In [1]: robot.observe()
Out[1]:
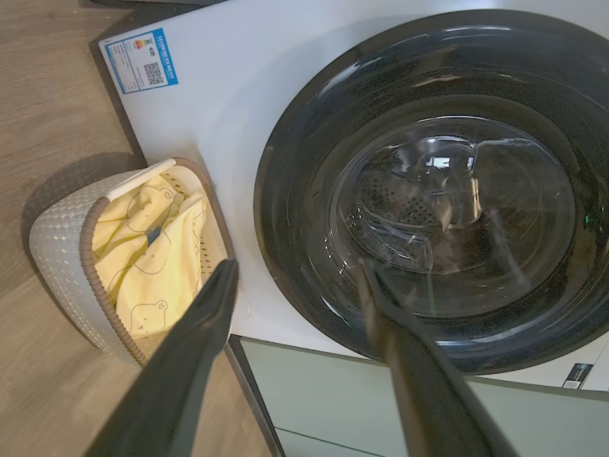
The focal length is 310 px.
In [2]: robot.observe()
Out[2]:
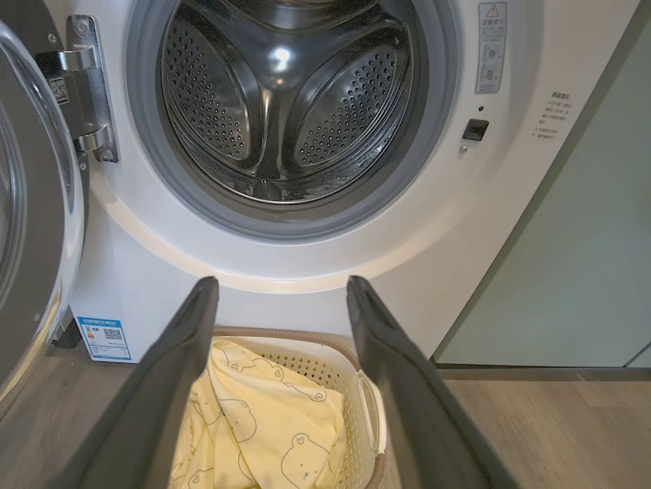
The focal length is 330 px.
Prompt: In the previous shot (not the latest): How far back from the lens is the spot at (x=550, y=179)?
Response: 34.1 centimeters

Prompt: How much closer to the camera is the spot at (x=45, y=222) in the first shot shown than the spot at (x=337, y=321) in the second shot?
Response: 17.1 centimeters

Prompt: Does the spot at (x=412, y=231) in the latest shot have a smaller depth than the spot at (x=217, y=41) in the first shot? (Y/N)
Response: N

